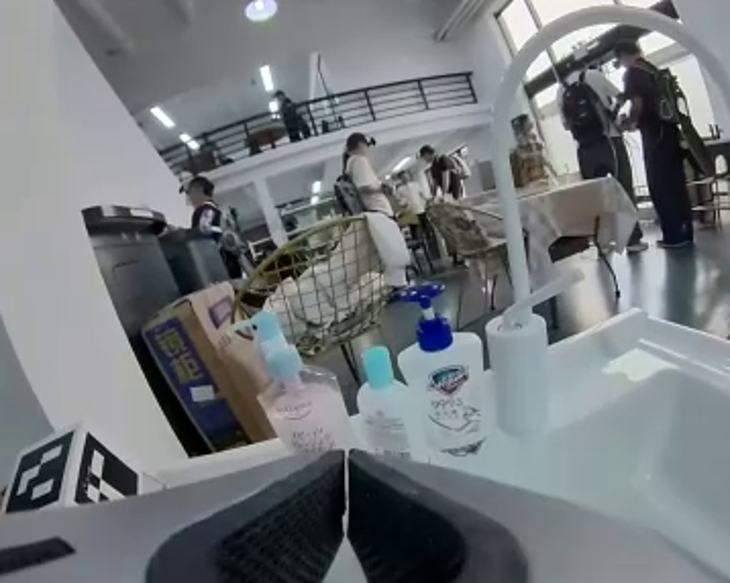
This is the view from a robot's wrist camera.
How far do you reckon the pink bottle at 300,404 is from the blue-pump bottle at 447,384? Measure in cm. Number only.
12.4
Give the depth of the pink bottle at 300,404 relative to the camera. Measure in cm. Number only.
23.2
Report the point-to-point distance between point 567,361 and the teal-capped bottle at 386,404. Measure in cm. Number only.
23.9
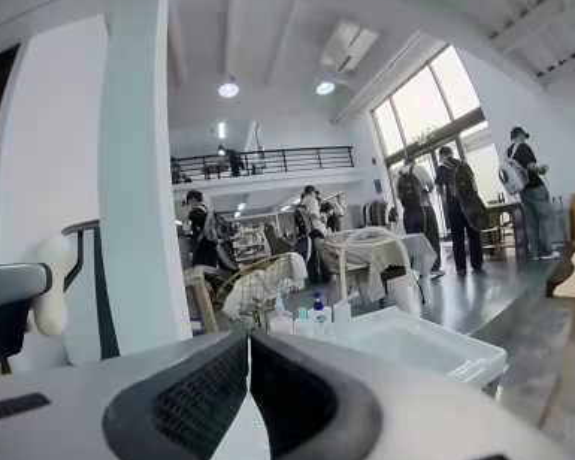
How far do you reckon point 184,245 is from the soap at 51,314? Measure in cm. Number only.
207.5
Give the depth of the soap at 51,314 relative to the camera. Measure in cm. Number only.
10.9
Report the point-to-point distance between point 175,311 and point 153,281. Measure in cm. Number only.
11.8
